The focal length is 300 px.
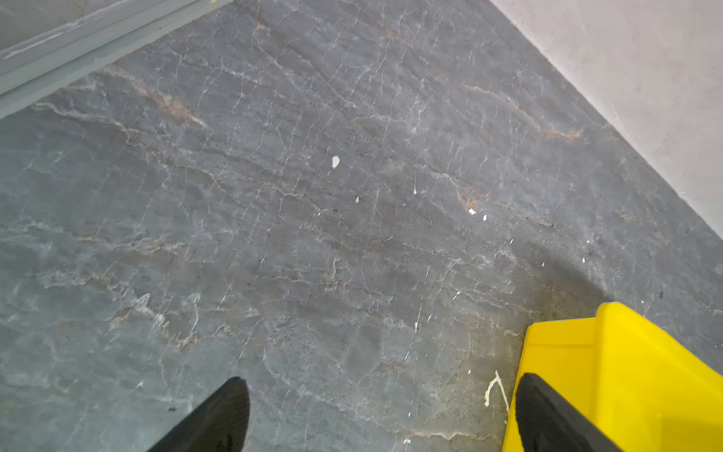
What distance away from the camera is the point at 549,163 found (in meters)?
0.320

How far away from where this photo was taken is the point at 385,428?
0.191 m

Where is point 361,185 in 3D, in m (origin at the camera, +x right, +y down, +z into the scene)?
(0.002, -0.031, 0.242)

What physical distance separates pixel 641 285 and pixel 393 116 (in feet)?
1.054

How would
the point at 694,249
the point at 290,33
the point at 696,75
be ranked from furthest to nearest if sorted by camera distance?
the point at 694,249, the point at 696,75, the point at 290,33

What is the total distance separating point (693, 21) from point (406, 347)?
0.454 meters

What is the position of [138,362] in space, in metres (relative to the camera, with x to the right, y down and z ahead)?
(-0.119, 0.068, 0.169)

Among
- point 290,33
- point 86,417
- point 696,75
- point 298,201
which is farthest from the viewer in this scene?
point 696,75

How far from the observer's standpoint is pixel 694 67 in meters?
0.323

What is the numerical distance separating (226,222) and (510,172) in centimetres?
26.4

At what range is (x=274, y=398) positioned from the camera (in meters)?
0.180

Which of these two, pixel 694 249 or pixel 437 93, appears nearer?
pixel 437 93

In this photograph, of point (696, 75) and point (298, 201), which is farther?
point (696, 75)

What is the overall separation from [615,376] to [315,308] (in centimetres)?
18.8

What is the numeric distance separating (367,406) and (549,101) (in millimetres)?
379

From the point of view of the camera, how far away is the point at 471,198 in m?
0.271

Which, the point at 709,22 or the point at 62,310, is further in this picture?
the point at 709,22

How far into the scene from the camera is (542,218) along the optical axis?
29.1cm

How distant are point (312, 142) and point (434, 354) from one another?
0.178 meters

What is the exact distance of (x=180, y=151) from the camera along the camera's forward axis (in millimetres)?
210

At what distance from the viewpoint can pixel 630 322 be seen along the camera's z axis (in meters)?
0.184

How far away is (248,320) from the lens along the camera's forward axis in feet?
0.622

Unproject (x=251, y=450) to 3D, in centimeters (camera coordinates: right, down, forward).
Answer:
(-6.0, 11.6, 17.0)
